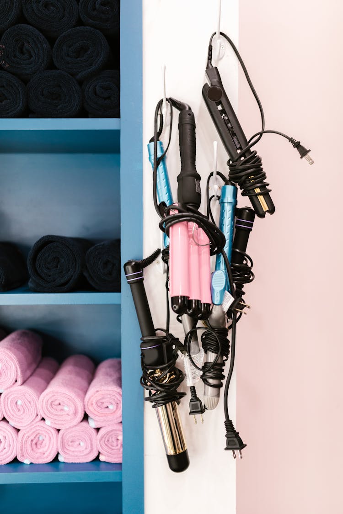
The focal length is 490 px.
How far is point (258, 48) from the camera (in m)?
1.078
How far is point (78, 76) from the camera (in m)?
0.859
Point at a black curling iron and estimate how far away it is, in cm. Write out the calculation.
Location: (159, 368)
Opposite edges: (136, 260), (181, 470)
Size in the image = √((181 − 136)² + (470 − 260)²) = 215 px
True size ≈ 34.8 cm
Depth = focal length × true size ÷ size in the image = 490 × 34.8 ÷ 215 = 79.3 cm
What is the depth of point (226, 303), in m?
0.757
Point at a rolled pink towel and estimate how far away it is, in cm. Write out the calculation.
Location: (66, 393)
Opposite edges: (52, 426), (83, 355)
Size in the image = √((83 − 52)² + (426 − 355)²) = 77 px
True size ≈ 14.0 cm
Depth = focal length × true size ÷ size in the image = 490 × 14.0 ÷ 77 = 89.1 cm
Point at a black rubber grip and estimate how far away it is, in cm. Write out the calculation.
Location: (187, 161)
Opposite edges: (185, 109), (190, 205)
Size in the image = √((190 − 185)² + (205 − 109)²) = 96 px
True size ≈ 15.1 cm
Depth = focal length × true size ÷ size in the image = 490 × 15.1 ÷ 96 = 77.1 cm
